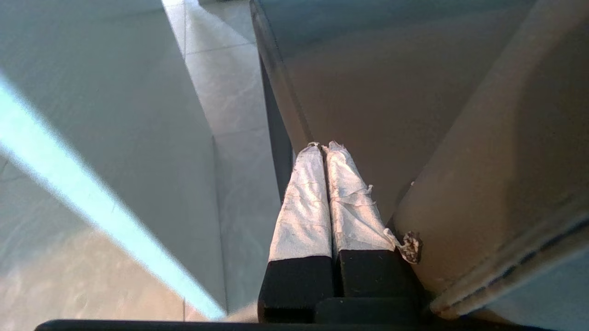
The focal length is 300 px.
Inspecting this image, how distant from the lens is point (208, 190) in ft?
2.677

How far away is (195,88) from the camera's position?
124.9 cm

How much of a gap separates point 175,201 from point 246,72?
91.9cm

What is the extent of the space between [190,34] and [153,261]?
56.78 inches

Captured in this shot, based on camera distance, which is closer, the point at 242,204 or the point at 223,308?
the point at 223,308

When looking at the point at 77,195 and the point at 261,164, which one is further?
the point at 261,164

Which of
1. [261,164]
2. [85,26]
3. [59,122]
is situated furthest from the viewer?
[261,164]

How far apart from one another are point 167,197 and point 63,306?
1.760 ft

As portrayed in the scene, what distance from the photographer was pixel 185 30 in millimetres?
1567

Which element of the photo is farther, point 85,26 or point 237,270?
point 237,270

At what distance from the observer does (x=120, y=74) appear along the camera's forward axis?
0.401 m

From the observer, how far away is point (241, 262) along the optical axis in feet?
2.530

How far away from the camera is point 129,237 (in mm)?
346

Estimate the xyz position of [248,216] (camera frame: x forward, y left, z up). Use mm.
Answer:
(854, 130, -133)

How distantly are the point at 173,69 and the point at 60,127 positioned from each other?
0.542 metres

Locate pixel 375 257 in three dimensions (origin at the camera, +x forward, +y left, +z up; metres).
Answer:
(0.081, -0.022, -0.024)

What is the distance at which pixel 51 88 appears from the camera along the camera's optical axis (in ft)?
0.808

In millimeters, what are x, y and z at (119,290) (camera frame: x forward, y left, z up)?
(747, 439, -305)

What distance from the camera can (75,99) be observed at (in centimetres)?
27.7

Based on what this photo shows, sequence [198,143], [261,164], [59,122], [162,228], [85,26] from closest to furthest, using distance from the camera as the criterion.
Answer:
1. [59,122]
2. [85,26]
3. [162,228]
4. [198,143]
5. [261,164]

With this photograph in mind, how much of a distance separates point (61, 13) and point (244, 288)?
635 mm

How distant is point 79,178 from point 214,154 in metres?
0.757

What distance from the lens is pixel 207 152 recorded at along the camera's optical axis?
3.023 feet
